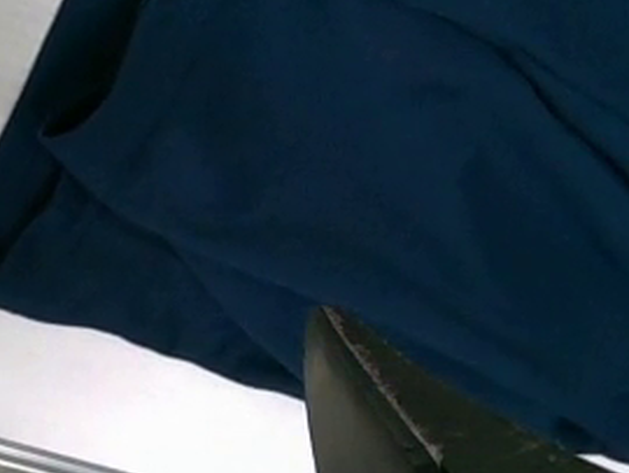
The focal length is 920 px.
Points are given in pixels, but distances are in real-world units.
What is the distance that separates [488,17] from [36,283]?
16.3 centimetres

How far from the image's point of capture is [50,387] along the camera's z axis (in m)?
0.330

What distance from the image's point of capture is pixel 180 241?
0.291 metres

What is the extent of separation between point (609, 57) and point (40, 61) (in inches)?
6.77

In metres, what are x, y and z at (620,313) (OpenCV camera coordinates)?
(0.113, 0.028, 0.358)

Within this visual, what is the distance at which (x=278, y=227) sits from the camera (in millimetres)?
300

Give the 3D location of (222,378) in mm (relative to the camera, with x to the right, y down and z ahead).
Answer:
(-35, 54, 349)

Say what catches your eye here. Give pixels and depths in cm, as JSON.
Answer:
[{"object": "shorts", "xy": [527, 50], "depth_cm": 28.7}]

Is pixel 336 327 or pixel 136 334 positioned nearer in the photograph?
pixel 336 327

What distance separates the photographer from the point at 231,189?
28.9 cm

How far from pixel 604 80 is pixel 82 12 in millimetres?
162

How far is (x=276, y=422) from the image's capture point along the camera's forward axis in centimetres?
37.0

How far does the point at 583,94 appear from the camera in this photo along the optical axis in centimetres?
29.9

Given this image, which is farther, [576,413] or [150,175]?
[576,413]

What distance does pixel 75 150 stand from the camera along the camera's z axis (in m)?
0.264

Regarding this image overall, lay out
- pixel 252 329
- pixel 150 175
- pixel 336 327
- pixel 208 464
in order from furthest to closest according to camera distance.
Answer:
pixel 208 464, pixel 252 329, pixel 150 175, pixel 336 327

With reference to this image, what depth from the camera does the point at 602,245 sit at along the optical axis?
1.102 feet

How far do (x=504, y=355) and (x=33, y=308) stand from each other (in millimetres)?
177
